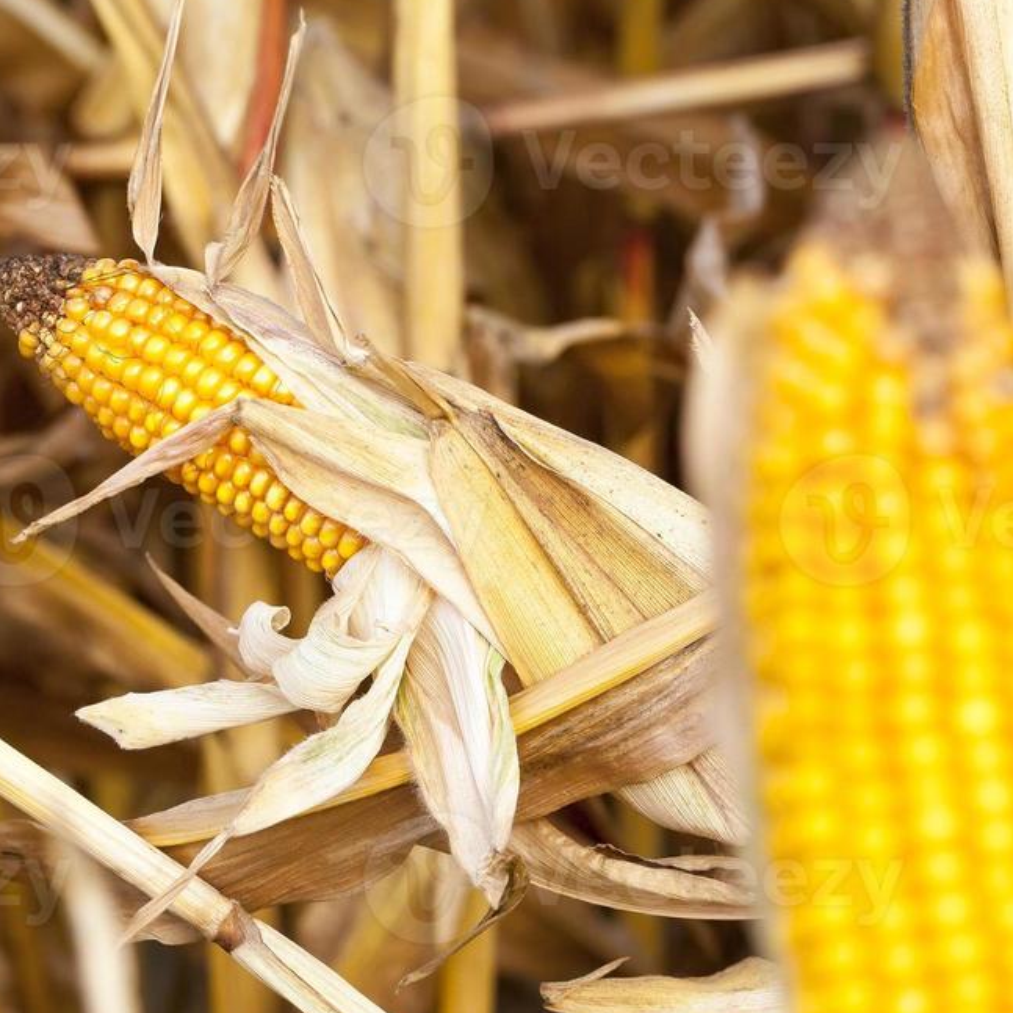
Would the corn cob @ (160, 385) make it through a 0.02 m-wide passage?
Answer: No.
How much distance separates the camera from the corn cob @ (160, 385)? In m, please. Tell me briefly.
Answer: Approximately 0.681 m.
